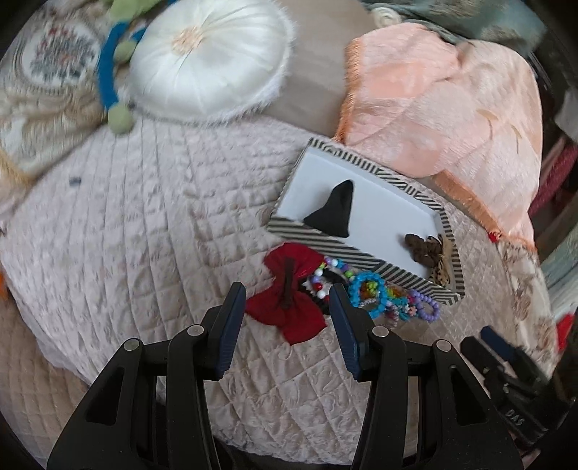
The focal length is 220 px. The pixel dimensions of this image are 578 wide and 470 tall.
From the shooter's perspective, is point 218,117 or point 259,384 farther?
point 218,117

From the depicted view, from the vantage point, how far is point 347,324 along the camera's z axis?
84 mm

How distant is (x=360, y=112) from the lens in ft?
1.425

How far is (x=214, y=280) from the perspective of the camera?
22.1 centimetres

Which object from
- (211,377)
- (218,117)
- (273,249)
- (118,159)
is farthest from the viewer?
(218,117)

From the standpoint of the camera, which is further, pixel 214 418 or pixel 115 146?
pixel 115 146

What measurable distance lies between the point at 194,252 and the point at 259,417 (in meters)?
0.185

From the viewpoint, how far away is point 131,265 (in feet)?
0.664

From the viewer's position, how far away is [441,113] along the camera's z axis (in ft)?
1.260

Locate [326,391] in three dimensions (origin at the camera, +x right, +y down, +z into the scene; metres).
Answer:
(0.041, 0.153, 0.182)

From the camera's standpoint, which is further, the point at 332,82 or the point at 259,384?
the point at 332,82

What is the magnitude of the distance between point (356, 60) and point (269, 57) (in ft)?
0.686

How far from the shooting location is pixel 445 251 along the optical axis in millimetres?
315

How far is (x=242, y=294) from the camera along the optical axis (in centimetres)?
11.0

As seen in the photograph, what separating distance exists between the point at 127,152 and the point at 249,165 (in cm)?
23.2

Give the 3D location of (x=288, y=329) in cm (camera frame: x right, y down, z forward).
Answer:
(0.2, 8.6, 19.6)

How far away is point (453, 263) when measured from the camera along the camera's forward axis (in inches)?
12.49

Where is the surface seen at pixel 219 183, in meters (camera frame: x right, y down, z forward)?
(-0.097, -0.078, 0.311)

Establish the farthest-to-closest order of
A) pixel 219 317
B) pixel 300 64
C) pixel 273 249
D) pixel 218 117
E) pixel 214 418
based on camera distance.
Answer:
1. pixel 300 64
2. pixel 218 117
3. pixel 273 249
4. pixel 214 418
5. pixel 219 317

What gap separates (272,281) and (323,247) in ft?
0.251

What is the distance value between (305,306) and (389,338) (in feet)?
0.474

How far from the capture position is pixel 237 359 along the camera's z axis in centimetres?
18.2

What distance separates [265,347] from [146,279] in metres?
0.141
